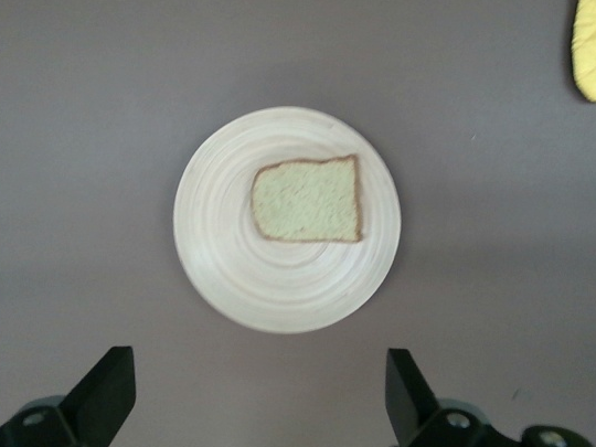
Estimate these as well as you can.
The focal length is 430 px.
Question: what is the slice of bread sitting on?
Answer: a round plate

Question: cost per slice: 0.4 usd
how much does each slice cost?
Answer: each slice costs 0.4 usd.

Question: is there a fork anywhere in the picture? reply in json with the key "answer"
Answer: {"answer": "no"}

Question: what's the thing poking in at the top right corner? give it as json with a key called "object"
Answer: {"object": "something yellow with a rounded end, only partly in view"}

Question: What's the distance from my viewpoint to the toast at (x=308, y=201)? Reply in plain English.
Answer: Estimated at 0.562 metres.

